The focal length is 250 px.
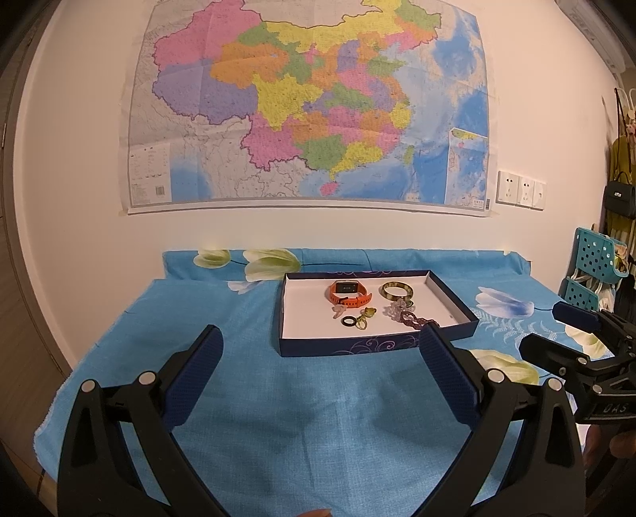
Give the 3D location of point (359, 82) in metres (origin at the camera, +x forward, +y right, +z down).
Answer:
(0.409, 0.082, -0.359)

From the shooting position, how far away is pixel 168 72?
0.361 m

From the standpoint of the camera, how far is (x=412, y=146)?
1.530 feet

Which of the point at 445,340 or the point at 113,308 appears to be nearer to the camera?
the point at 445,340

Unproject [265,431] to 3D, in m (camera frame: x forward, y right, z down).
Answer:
(0.188, -0.053, 0.170)

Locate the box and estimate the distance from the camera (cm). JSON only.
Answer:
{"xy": [350, 345], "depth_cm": 29.3}

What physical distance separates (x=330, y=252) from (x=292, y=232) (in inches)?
3.68

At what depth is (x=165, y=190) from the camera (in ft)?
1.524

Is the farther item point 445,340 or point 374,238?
point 374,238

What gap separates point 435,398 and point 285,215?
43.1 cm

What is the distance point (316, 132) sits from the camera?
1.470 ft

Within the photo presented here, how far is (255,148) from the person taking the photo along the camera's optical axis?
17.83 inches

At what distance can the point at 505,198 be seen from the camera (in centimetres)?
51.5

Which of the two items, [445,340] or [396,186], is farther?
[396,186]

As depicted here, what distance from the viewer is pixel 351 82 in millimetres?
408

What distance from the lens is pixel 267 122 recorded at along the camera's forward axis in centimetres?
43.4

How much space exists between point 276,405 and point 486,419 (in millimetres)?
229

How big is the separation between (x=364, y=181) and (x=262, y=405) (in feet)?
1.453
